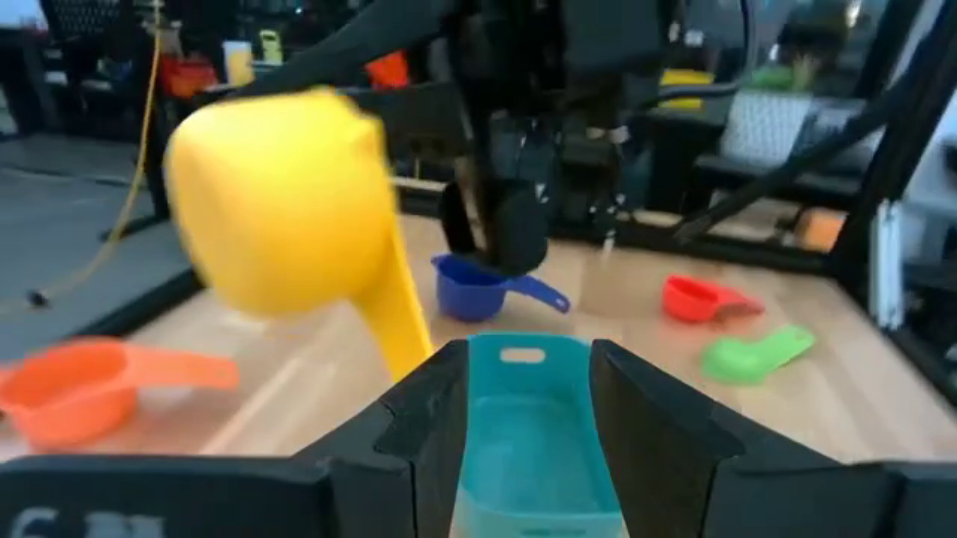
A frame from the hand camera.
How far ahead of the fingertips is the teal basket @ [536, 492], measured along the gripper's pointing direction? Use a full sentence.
The axial distance from the jaws to the teal basket @ [536, 492] is 14.8 centimetres.

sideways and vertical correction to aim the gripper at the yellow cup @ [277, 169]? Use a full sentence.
Centering the claw on the yellow cup @ [277, 169] means moving it 7.1 centimetres to the left and 3.6 centimetres up.

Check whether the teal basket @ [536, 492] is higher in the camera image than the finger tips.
No.

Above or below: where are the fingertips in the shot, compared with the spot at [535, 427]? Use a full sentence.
The fingertips appear above the spot at [535, 427] in the shot.

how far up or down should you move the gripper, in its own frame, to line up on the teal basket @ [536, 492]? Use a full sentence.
For the arm to point straight at the teal basket @ [536, 492], its up/down shift in the tool frame is 18.3 centimetres down.

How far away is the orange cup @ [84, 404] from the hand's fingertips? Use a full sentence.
The straight-line distance between the gripper tips and the orange cup @ [84, 404] is 33.7 centimetres.

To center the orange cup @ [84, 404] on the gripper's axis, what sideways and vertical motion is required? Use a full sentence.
In gripper coordinates, pointing the fingers straight at the orange cup @ [84, 404] calls for a shift of 26.6 centimetres to the left and 12.8 centimetres down.

